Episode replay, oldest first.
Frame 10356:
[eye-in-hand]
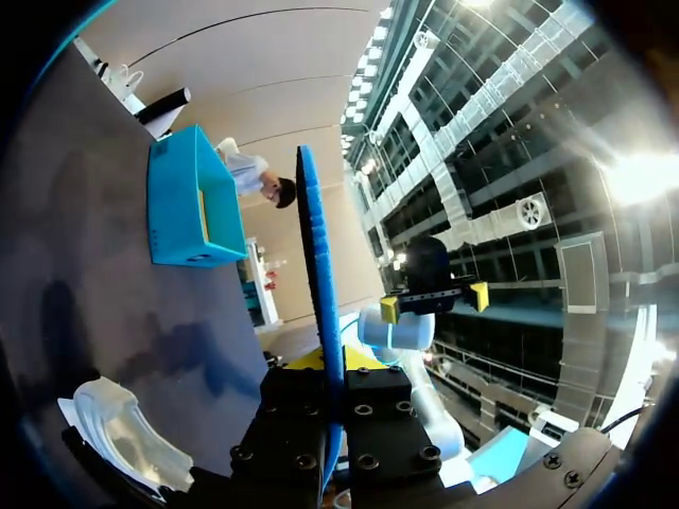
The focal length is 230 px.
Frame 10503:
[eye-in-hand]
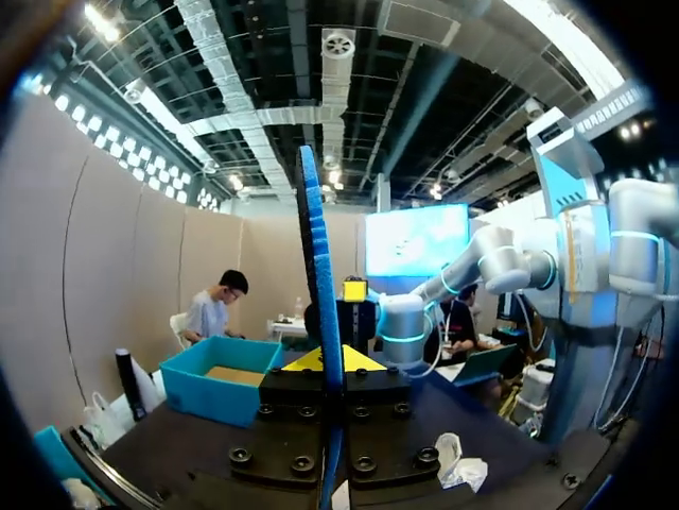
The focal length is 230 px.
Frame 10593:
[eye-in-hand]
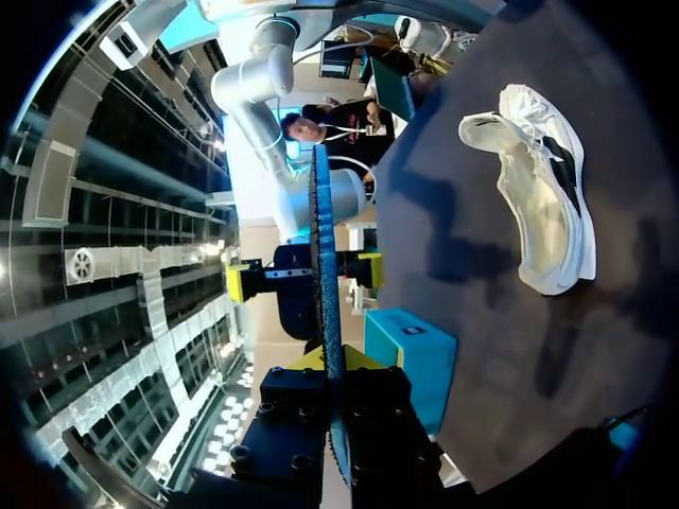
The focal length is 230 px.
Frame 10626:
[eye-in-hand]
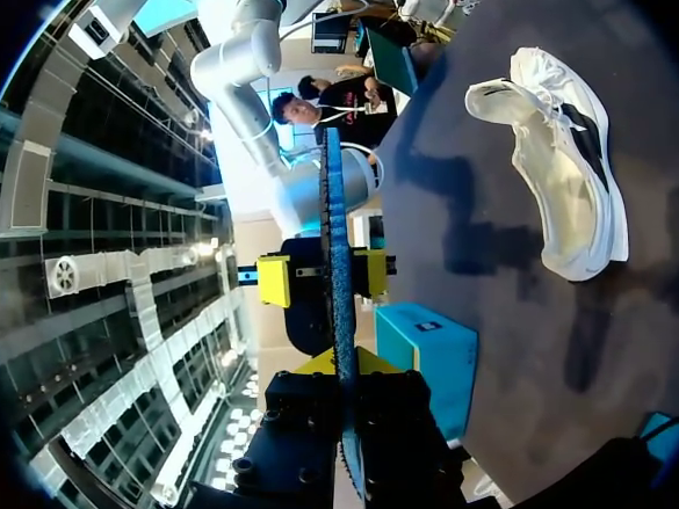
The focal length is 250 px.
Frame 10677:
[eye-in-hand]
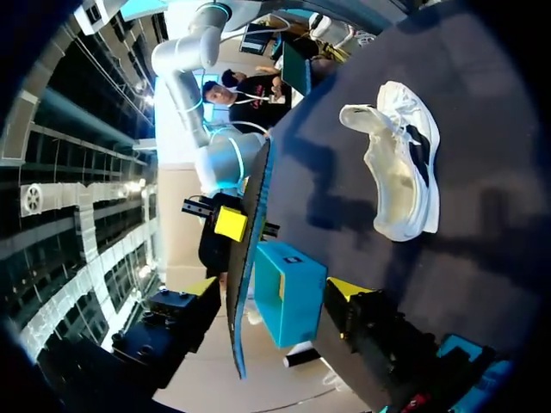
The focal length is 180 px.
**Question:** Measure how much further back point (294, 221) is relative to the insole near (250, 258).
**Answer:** 0.63m

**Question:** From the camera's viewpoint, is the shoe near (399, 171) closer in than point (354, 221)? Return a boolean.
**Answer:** True

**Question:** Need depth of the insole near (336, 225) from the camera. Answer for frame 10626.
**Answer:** 0.08m

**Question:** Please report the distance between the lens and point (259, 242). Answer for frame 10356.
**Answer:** 2.41m

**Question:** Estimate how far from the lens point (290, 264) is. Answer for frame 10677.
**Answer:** 0.55m

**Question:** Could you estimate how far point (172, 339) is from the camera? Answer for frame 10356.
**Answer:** 0.35m

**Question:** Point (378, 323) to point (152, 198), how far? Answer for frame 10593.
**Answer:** 5.43m

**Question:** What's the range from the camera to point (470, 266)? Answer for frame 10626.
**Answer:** 0.46m

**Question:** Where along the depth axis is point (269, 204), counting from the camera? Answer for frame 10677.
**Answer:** 1.09m

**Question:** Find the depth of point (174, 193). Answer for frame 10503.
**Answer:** 4.91m

